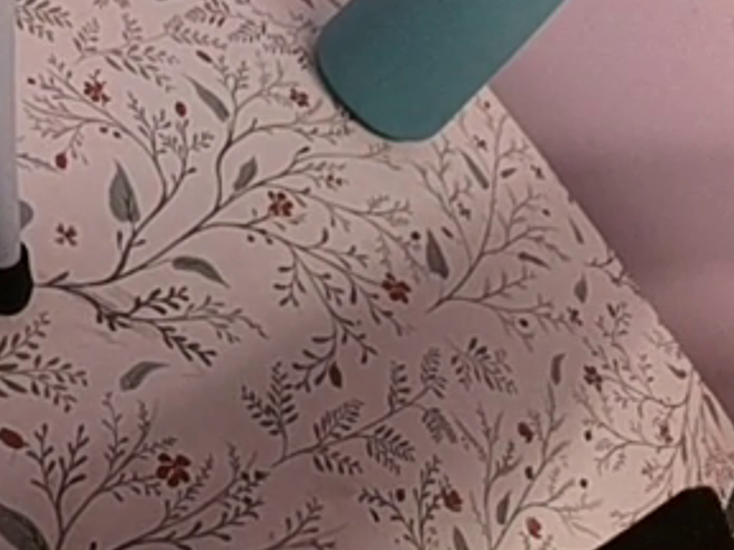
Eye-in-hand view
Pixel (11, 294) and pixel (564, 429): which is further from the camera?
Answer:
Pixel (564, 429)
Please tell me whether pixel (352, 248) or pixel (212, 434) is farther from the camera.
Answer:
Pixel (352, 248)
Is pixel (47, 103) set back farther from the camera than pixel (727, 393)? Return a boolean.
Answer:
False
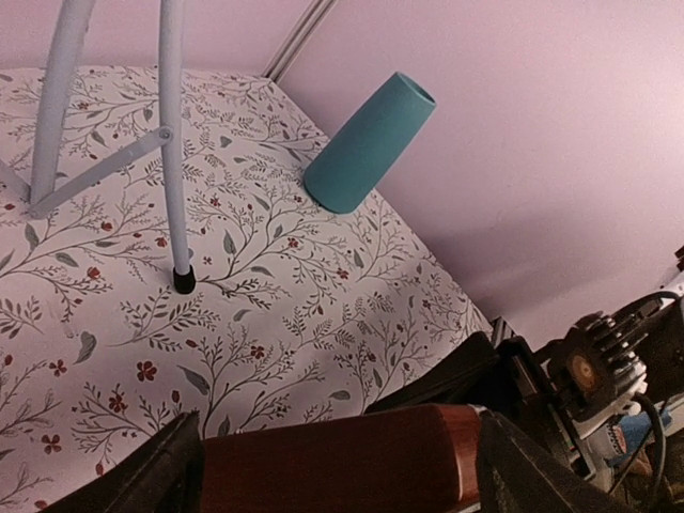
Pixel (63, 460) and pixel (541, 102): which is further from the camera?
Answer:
Pixel (541, 102)
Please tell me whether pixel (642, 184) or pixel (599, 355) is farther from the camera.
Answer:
Pixel (642, 184)
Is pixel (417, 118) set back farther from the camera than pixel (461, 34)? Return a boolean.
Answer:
False
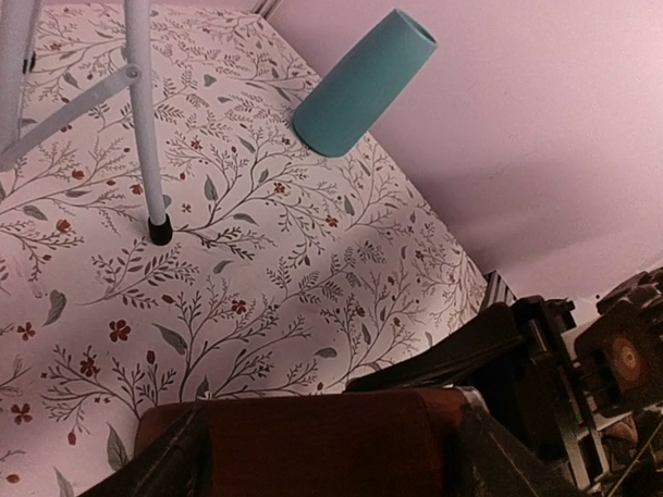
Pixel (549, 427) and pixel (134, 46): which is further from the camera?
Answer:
Pixel (134, 46)
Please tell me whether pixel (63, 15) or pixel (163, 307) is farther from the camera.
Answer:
Pixel (63, 15)
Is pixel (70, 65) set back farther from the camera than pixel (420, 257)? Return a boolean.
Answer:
False
